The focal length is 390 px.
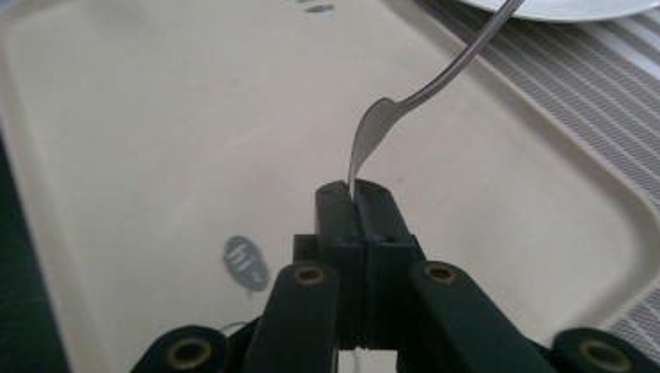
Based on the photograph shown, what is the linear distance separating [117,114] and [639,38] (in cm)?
34.7

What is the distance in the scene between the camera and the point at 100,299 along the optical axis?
0.602ft

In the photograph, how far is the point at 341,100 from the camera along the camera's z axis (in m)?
0.241

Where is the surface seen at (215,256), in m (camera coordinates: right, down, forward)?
(-0.058, 0.036, 0.194)

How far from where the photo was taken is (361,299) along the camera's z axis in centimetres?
8.0

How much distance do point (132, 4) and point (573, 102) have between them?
1.034 ft

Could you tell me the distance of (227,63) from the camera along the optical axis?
0.257 m

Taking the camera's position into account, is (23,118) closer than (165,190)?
No

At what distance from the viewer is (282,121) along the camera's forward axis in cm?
23.3

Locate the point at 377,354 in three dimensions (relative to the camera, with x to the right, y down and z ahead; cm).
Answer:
(2.1, 7.5, 17.2)

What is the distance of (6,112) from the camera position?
22.9cm

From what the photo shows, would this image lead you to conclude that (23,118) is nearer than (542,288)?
No

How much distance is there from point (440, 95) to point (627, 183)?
107 millimetres

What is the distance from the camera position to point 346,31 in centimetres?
26.9

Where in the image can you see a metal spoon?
[437, 80]

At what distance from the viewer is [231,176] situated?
21.5cm

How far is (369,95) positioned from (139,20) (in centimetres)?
18.1

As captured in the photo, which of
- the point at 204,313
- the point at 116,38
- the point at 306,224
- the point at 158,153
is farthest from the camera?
the point at 116,38
